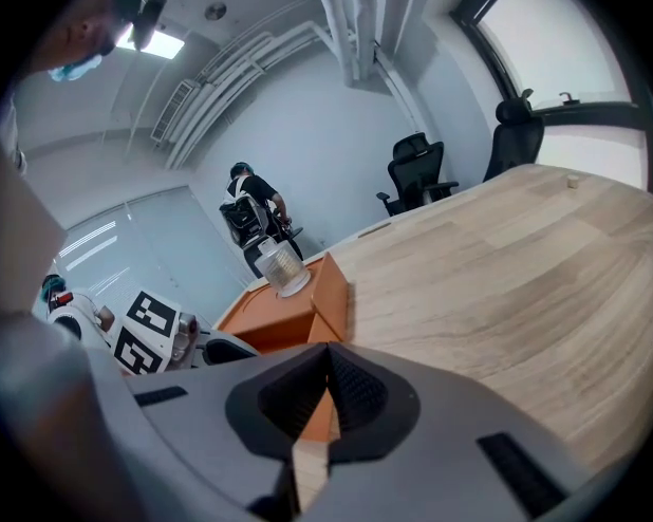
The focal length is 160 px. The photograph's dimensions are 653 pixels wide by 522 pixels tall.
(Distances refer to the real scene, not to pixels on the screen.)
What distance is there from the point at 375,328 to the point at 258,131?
2.566 meters

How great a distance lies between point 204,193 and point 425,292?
10.434ft

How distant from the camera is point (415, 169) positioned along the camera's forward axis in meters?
1.040

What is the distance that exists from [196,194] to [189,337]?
115.93 inches

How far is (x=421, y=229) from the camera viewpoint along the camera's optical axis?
0.353 metres

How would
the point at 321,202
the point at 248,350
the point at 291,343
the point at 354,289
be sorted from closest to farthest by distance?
the point at 248,350, the point at 291,343, the point at 354,289, the point at 321,202

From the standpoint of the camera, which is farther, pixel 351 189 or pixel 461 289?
pixel 351 189

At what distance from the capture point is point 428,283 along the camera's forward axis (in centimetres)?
21.1

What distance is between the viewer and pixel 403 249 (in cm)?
32.2

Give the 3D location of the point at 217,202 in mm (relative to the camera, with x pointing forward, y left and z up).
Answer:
(2221, 1777, 960)

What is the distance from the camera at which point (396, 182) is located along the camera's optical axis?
112.5 cm

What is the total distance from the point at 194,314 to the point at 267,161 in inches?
86.30

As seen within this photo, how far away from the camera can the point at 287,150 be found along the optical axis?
5.853ft

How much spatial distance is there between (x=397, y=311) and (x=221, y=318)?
2.282 feet

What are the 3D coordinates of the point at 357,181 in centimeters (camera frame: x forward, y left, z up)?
(181.8, -38.0, 97.7)

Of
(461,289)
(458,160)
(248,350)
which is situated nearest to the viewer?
(461,289)

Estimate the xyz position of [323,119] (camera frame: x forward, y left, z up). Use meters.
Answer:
(1.545, 0.032, 1.684)

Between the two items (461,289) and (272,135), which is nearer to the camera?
(461,289)

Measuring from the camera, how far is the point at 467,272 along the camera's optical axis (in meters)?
0.183

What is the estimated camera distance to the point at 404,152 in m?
0.979

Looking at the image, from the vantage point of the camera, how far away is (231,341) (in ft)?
0.656

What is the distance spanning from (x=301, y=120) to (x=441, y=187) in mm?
1768

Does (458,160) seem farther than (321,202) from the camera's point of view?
No
